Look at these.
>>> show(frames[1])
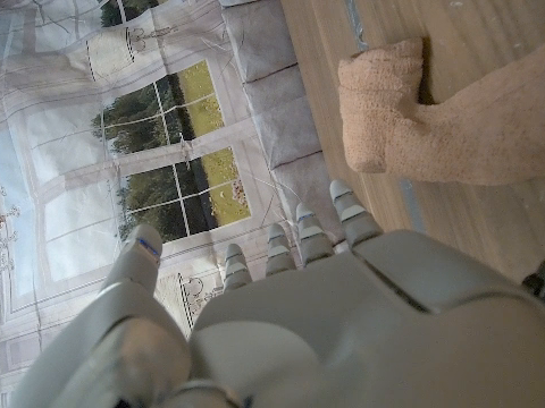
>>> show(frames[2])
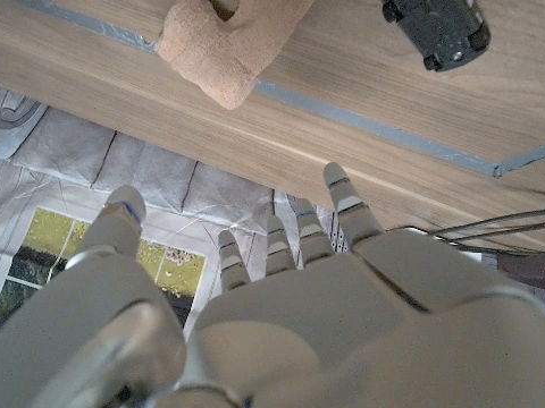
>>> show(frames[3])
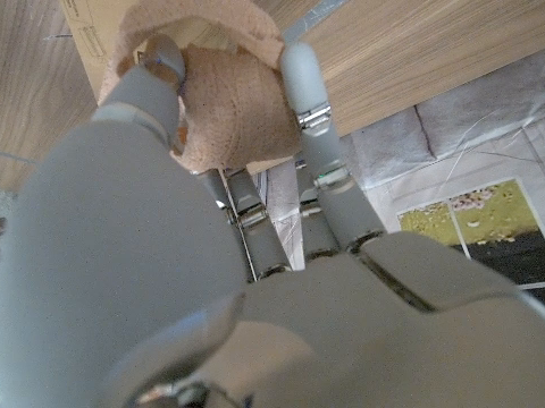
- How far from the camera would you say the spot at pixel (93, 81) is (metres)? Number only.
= 0.263
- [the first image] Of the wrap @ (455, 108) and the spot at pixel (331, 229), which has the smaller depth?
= wrap @ (455, 108)
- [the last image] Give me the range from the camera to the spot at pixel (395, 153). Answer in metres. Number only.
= 0.489
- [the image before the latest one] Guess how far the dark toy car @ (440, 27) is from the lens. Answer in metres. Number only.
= 0.162
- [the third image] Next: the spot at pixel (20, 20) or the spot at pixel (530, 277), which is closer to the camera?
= spot at pixel (20, 20)
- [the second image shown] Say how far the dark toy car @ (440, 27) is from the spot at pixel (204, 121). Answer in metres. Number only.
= 0.282
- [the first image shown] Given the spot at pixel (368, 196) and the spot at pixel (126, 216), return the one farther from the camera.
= spot at pixel (126, 216)
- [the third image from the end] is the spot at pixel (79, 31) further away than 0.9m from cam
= no
